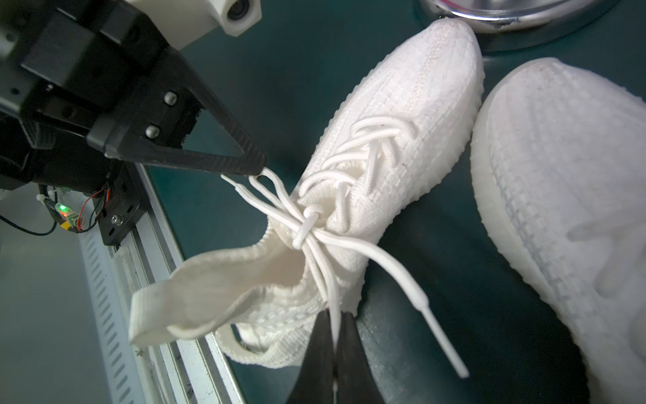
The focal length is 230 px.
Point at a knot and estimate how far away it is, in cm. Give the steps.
Position in the image: (313, 211)
Opposite edges: (292, 246), (318, 204)
Apparent span = √((318 - 292)² + (246 - 204)²) = 49 px
Physical span ≈ 2.8 cm
Distance = focal length · physical span / apparent span = 230 · 2.8 / 49 = 13.1 cm
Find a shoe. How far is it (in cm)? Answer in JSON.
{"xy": [559, 140], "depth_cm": 11.3}
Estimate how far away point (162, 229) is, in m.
0.255
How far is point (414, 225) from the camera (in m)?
0.164
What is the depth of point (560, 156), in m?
0.110
